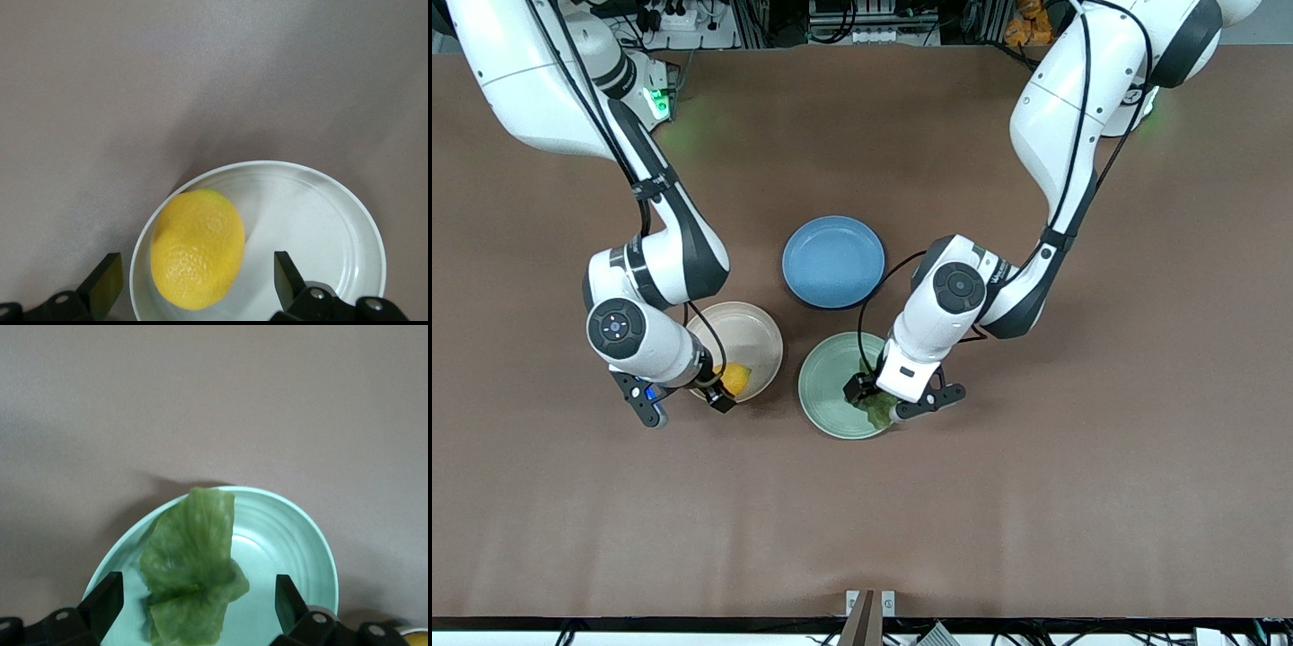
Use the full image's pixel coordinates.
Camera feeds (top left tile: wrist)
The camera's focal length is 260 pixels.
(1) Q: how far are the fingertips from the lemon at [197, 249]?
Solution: 0.005 m
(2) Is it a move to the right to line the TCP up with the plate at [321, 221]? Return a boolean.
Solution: true
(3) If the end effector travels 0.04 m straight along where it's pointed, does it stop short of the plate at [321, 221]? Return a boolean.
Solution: true
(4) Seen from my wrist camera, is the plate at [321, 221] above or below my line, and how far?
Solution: 0.004 m up
